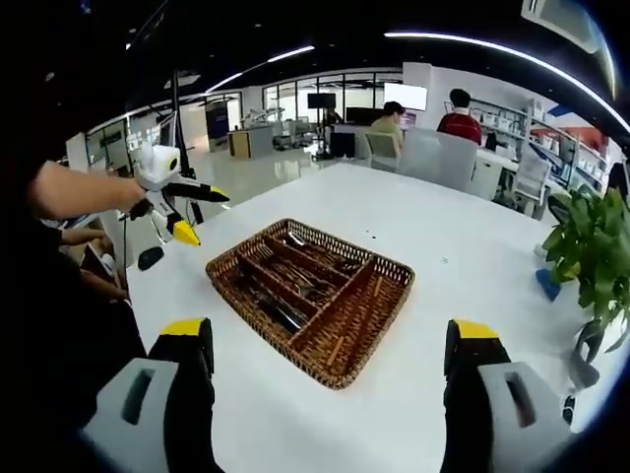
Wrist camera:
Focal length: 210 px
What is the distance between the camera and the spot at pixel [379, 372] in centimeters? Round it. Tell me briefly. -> Along the camera's viewing axis, the spot at pixel [379, 372] is 25 cm out.
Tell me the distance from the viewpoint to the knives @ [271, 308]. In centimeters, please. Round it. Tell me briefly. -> From the lens, the knives @ [271, 308] is about 35 cm away.
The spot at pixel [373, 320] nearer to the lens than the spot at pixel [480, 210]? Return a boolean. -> true
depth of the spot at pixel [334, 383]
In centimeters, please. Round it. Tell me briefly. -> Along the camera's viewing axis, the spot at pixel [334, 383] is 22 cm out.
